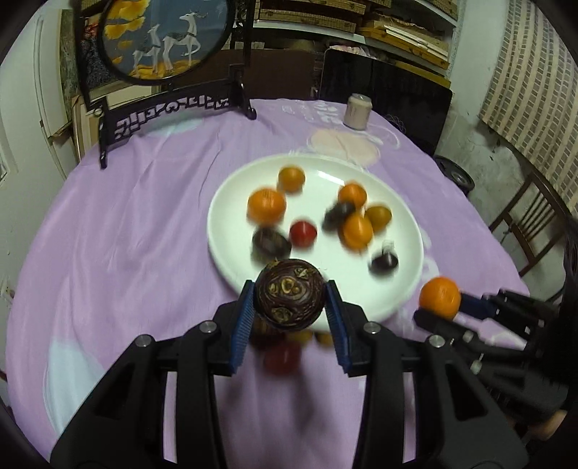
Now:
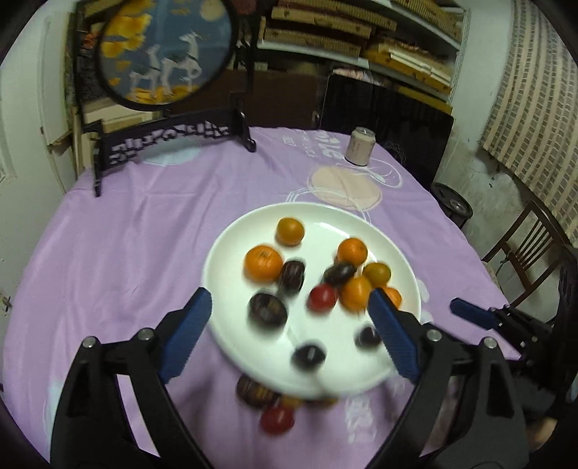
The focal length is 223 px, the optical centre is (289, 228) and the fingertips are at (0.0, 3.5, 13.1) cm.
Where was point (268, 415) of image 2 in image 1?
[272, 356]
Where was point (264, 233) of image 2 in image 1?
[266, 180]
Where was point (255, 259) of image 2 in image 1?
[259, 200]
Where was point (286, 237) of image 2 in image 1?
[287, 183]
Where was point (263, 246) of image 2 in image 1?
[265, 189]
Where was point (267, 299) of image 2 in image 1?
[270, 230]
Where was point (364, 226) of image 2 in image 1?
[363, 176]
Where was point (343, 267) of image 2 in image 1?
[343, 205]
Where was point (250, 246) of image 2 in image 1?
[253, 190]
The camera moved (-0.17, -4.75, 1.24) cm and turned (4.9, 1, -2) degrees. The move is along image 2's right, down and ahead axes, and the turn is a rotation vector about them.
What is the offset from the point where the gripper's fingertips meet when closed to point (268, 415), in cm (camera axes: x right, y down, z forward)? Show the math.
In image 1: (272, 356)
Lens distortion: too large to triangulate
Estimated depth: about 13.9 cm
Right of the camera: about -1.8 cm
Down from the camera: about 16.0 cm
From the fingertips = (right, down, depth) - fingertips = (-1.8, 16.0, 13.9) - (0.0, 3.5, 13.1) = (-1.8, 12.5, 0.8) cm
Would closing now pinch that exact spot? no
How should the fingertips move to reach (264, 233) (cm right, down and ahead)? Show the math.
In image 1: (266, 180)
Lens distortion: small
With the camera's turn undone = (266, 180) rotated by (-4.9, -1, 2) degrees = (264, 199)
Parallax in y = 199 - 233 = -34 px
Pixels from centre = 199 - 228 = -29 px
Depth = (focal length * move down - pixels from centre * move ahead) / parallax = (223 * (-4.75) - (-29) * 1.24) / (-34) = (-1059.25 - (-35.96)) / (-34) = -1023.29 / (-34) = 30.1 cm
Right of the camera = (x - centre x) * depth / focal length = (264 - 289) * 30.1 / 223 = -3.4 cm
Down from the camera = (y - centre y) * depth / focal length = (233 - 228) * 30.1 / 223 = 0.7 cm
From the fingertips = (right, down, depth) - fingertips = (-3.4, 0.7, 30.1) - (0.0, 3.5, 13.1) = (-3.4, -2.8, 17.0) cm
Would closing now pinch that exact spot? no
